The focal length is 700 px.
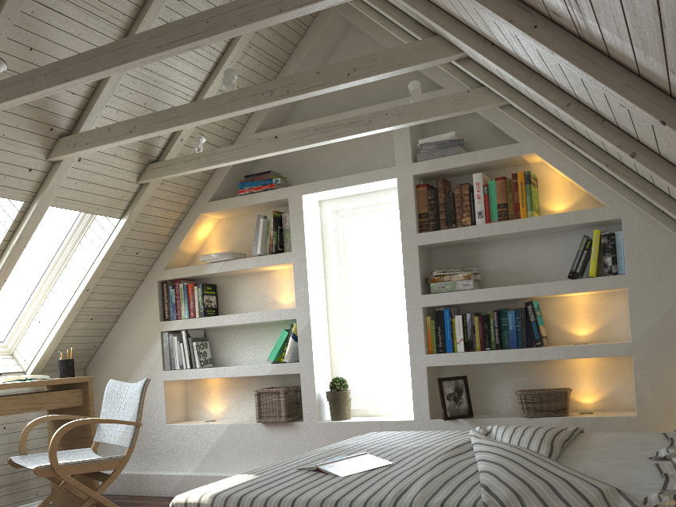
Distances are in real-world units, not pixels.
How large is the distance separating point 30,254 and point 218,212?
3.68 ft

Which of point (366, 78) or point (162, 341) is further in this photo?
point (162, 341)

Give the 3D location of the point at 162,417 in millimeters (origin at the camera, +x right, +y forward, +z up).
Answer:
(-1143, 4514, -1068)

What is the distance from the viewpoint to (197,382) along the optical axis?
4.66 meters

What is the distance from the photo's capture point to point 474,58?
2.53 meters

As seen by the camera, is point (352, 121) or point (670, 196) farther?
point (352, 121)

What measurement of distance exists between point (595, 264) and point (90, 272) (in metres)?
2.85

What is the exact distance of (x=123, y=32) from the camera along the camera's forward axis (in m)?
3.38

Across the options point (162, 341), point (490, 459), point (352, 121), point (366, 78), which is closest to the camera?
point (490, 459)

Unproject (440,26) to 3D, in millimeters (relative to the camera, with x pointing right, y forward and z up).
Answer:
(284, 2006, 620)

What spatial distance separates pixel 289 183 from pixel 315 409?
142 cm

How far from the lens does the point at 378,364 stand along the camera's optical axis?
422 cm

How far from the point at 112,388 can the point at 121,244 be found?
100 centimetres

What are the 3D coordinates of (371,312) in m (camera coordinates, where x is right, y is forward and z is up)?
(0.21, 4.28, -0.36)

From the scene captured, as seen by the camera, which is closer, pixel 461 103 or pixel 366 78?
pixel 366 78

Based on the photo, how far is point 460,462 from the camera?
223cm

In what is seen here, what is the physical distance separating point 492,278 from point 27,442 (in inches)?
120

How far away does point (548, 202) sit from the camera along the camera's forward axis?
12.1 feet

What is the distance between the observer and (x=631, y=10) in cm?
92

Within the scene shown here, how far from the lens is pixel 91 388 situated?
4.19m

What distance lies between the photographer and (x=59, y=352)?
165 inches

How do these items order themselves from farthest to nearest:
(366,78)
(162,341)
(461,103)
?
1. (162,341)
2. (461,103)
3. (366,78)

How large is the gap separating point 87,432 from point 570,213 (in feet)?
9.89
